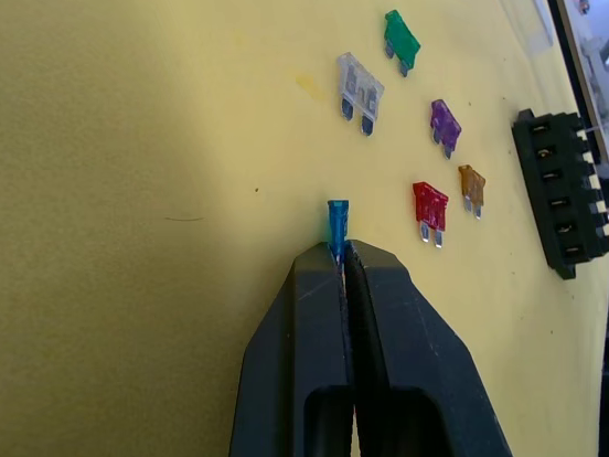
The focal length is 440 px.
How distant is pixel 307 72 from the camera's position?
4.59 inches

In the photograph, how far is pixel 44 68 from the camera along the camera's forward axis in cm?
6.6

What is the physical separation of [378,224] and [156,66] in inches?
2.91

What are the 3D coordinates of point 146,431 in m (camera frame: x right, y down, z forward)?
(-0.025, 0.031, 0.067)

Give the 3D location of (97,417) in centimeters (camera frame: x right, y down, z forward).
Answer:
(-3.0, 2.8, 6.2)

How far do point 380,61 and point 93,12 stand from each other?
0.103 meters

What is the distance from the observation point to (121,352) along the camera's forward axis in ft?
0.219

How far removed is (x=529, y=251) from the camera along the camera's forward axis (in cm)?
24.9

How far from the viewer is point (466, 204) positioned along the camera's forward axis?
0.610 ft

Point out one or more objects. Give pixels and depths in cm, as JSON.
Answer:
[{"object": "blue fuse", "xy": [338, 224], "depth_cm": 10.1}]

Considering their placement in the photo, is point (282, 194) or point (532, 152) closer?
point (282, 194)

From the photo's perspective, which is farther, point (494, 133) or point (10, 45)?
point (494, 133)

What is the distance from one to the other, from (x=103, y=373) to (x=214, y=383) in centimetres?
1.9

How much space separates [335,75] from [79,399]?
0.342 feet

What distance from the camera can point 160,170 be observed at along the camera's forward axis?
0.078m

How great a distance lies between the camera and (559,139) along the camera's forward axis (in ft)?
0.877

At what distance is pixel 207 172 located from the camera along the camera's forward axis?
85mm

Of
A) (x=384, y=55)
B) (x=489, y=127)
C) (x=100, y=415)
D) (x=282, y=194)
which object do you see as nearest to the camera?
(x=100, y=415)
